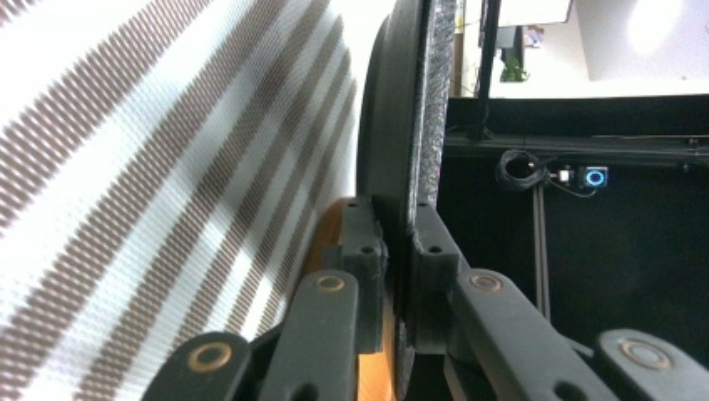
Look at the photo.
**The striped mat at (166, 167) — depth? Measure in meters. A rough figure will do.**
0.1

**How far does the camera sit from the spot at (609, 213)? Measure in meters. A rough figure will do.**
1.3

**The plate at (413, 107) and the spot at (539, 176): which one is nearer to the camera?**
plate at (413, 107)

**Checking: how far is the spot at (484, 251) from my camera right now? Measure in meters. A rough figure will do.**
1.4

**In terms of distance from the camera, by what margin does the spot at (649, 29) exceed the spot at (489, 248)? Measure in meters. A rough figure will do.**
1.8

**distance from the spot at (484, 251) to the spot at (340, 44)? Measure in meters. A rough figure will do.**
1.3

